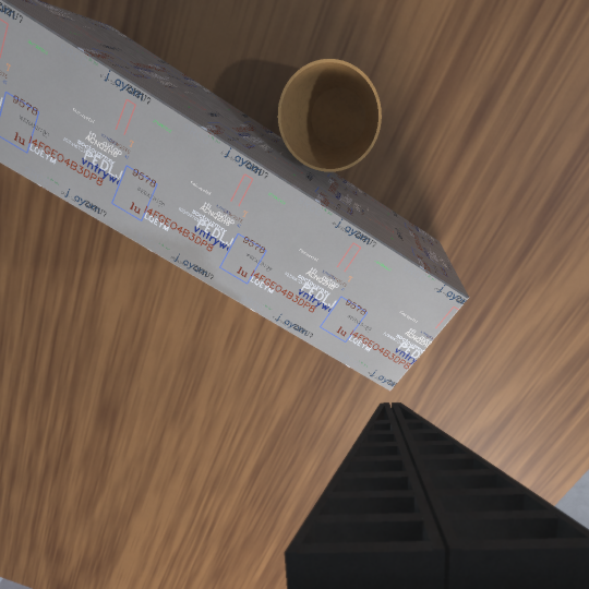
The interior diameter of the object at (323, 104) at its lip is 47 millimetres.
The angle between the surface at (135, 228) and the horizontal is 0 degrees.
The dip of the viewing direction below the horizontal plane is 65 degrees.
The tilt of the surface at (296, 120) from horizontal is 83 degrees.
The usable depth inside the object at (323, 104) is 57 millimetres.
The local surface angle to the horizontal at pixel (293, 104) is 85 degrees.
